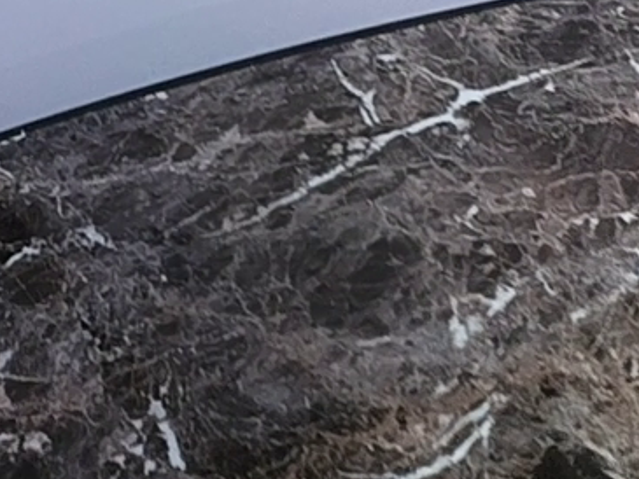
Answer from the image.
Estimate the distance between the camera and pixel x=156, y=350. Use centimeters.
29.9 centimeters

Estimate the distance between the camera and pixel x=487, y=203. Use centimeters.
33.1 centimeters

Estimate the distance between the camera and pixel x=60, y=444. Use centimeters.
27.2 centimeters

Estimate the distance between the camera and pixel x=265, y=198. Use centimeters.
34.9 centimeters

Estimate the distance between the camera and pixel x=240, y=11. Use centimeters.
41.6 centimeters

Estimate the distance between the camera and pixel x=142, y=126. Use centimeters.
39.5 centimeters

Is pixel x=403, y=35 at less than 70 centimeters from the camera?
yes

